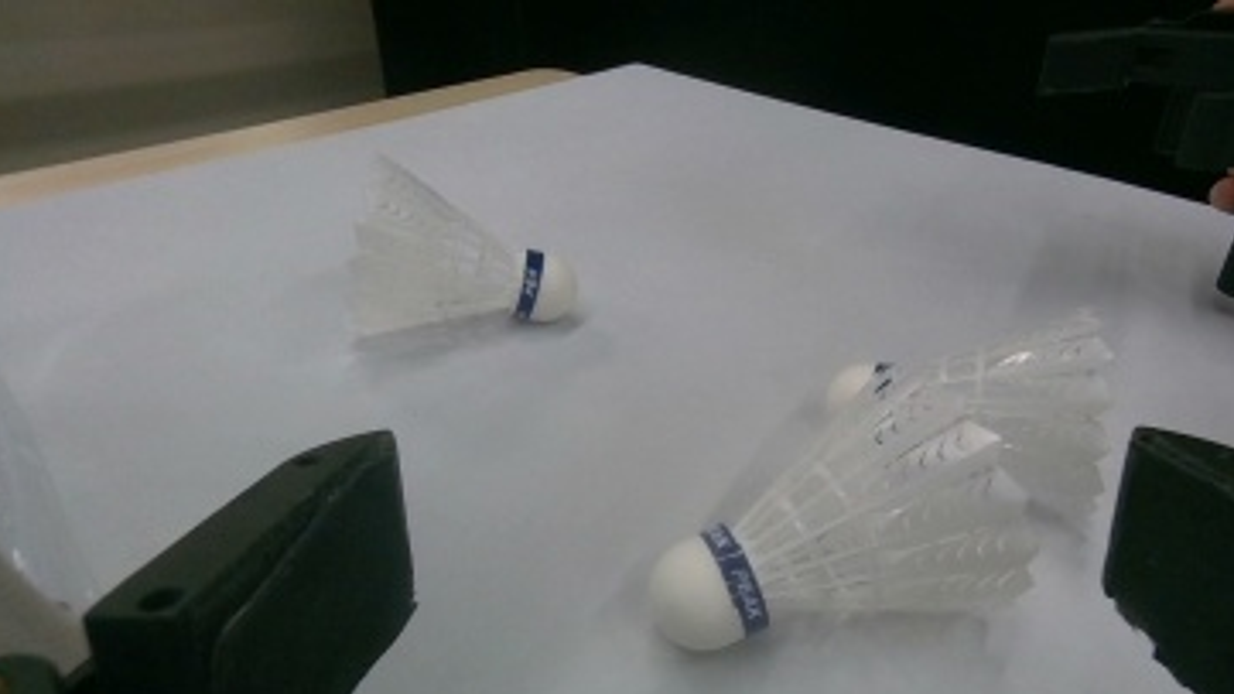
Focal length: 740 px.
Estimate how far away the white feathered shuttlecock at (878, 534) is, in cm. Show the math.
True size ~ 4.9 cm
Endpoints: (858, 401), (891, 611)
Size in pixels = sqrt((891 - 858)**2 + (611 - 401)**2) = 213 px
Distance from the camera = focal length * true size / size in pixels = 740 * 4.9 / 213 = 17.0 cm
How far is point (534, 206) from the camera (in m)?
0.374
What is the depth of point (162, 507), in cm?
19.5
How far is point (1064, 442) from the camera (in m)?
0.194
